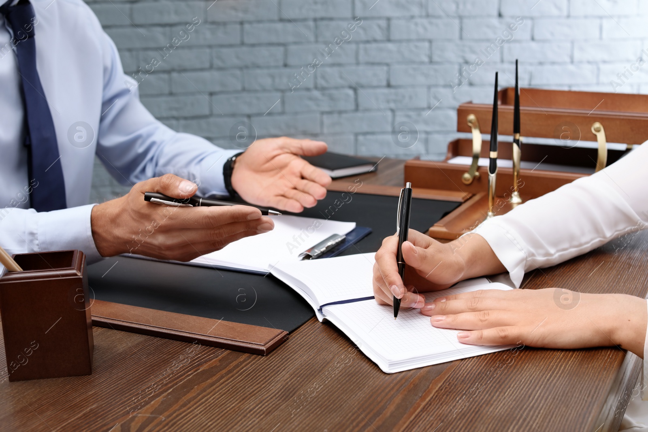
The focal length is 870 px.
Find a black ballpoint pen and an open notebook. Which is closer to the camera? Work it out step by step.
Black ballpoint pen: pixel (492, 153), depth ≈ 115.6 cm
Open notebook: pixel (374, 319), depth ≈ 87.2 cm
Compare the depths: 87.2 < 115.6
Closer: open notebook
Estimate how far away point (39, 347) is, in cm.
78.4
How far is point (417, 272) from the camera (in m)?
0.914
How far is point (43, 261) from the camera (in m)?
0.820
